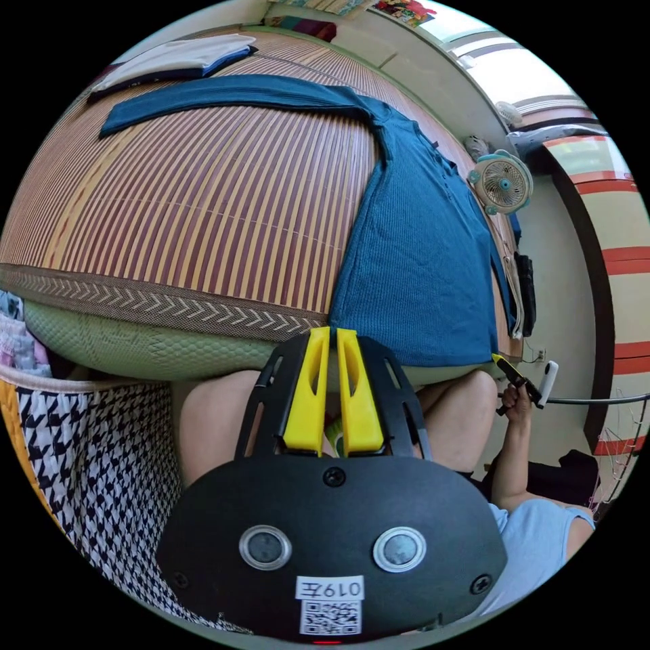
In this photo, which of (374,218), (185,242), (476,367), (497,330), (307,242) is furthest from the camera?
(497,330)

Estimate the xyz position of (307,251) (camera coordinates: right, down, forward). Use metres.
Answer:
(-0.023, -0.083, 0.192)

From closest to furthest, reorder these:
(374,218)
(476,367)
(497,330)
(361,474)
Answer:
(361,474) → (374,218) → (476,367) → (497,330)

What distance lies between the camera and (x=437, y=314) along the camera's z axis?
312mm

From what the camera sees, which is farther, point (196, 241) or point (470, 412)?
point (470, 412)

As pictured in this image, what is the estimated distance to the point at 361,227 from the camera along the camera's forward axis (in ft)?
0.728

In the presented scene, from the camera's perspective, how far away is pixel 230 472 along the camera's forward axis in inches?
1.75

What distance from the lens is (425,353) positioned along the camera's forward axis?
0.955ft

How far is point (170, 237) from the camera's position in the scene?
12.3 cm

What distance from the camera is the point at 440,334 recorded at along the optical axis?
1.035ft

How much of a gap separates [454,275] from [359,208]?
0.889 feet

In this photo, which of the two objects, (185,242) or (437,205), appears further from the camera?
(437,205)

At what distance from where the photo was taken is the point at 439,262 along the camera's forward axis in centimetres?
32.2

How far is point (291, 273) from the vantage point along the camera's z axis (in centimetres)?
18.4

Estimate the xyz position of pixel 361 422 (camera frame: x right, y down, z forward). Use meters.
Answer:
(0.013, 0.036, 0.069)

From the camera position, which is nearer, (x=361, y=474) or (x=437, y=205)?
(x=361, y=474)

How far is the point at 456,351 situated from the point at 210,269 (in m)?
0.438

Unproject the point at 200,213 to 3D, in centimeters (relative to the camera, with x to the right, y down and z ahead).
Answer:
(-12.3, -11.1, 13.5)

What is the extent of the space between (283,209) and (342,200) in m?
0.084

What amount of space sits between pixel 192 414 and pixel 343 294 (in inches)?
7.78

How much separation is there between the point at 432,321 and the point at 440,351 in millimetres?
61

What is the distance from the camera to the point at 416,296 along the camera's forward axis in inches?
11.22

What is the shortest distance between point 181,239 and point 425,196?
433 millimetres
